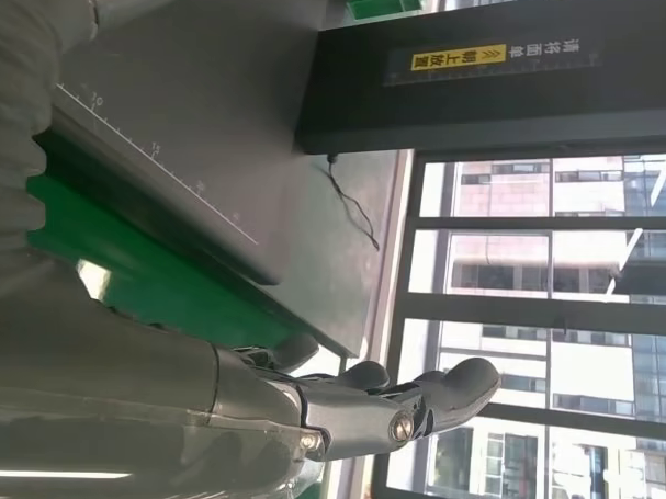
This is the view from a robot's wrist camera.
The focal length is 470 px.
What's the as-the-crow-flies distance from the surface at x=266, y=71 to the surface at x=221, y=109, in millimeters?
83 mm

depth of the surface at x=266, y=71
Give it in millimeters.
449 mm

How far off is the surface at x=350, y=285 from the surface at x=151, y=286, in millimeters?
342 mm

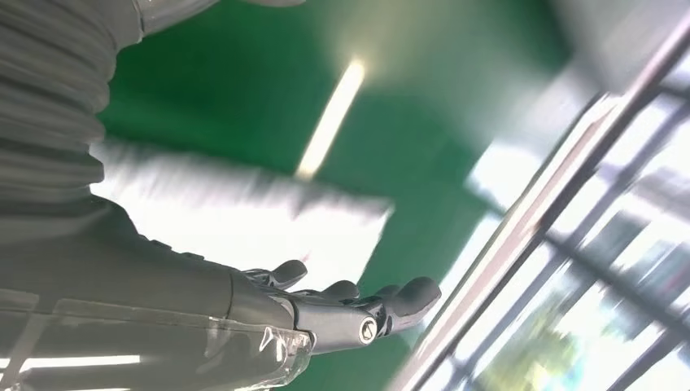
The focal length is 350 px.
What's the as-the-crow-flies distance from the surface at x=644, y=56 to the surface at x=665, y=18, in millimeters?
54 mm

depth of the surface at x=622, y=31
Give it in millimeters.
447 mm

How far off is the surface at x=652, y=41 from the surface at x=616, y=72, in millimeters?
62 mm

